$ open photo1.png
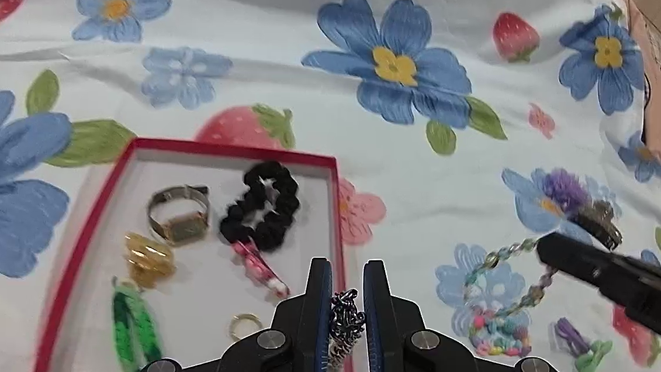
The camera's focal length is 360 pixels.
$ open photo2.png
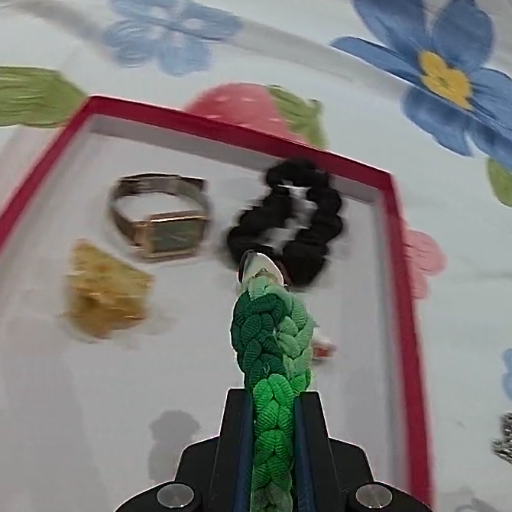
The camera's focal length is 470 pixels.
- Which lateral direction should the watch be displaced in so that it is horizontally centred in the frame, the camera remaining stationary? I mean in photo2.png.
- right
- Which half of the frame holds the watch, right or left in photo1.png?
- left
